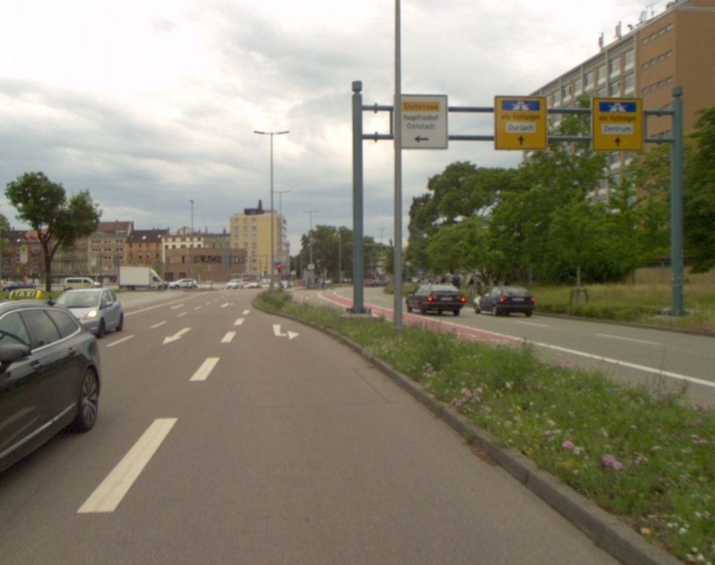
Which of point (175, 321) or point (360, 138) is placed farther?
point (175, 321)

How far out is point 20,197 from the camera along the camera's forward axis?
50683 millimetres

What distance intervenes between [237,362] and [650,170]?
7019 cm

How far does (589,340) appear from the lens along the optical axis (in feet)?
60.6

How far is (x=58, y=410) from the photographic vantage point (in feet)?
17.7

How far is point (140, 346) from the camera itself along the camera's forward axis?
52.4 ft

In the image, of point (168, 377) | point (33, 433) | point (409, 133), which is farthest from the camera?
point (409, 133)

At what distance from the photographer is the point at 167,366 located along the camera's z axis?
1225cm

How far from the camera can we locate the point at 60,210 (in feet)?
173

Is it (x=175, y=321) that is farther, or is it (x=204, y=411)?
(x=175, y=321)

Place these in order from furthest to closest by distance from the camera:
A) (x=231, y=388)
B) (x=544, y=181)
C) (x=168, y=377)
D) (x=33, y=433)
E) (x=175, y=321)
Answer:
(x=544, y=181) > (x=175, y=321) > (x=168, y=377) > (x=231, y=388) > (x=33, y=433)

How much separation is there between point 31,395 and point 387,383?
5899 mm

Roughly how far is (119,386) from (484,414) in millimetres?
6059

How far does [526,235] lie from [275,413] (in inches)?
2031

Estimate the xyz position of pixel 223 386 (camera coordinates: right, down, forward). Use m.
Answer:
(-2.26, 1.69, 9.86)

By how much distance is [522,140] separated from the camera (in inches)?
906

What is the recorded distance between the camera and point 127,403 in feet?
28.1

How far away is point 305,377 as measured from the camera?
10.6m

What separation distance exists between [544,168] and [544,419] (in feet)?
156

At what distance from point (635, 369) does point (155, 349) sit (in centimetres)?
1056

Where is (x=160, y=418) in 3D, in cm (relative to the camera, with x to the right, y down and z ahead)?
(-254, 171, 752)

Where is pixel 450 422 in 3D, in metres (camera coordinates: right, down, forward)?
(0.90, 1.49, 6.83)

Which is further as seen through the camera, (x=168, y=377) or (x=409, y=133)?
(x=409, y=133)
